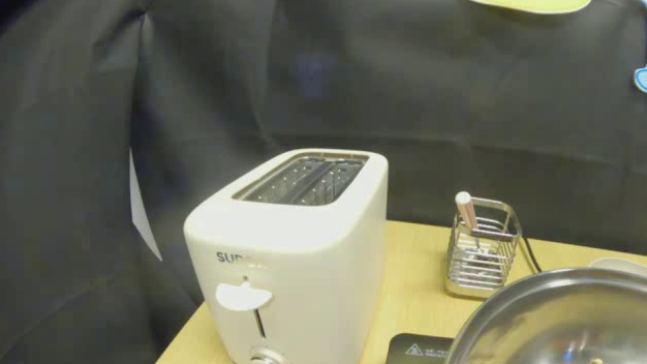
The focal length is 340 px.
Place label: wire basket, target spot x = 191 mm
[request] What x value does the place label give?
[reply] 191 mm
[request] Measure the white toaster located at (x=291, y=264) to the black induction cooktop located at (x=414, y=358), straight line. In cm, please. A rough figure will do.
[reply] around 13 cm
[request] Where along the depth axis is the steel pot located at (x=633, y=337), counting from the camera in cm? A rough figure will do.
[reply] around 15 cm
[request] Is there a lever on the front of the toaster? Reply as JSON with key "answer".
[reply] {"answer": "yes"}
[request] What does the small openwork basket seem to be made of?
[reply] It seems to be made of metal wire.
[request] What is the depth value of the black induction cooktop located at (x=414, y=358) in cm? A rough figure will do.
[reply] around 22 cm
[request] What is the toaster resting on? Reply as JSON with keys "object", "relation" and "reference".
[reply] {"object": "toaster", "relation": "on", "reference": "table"}
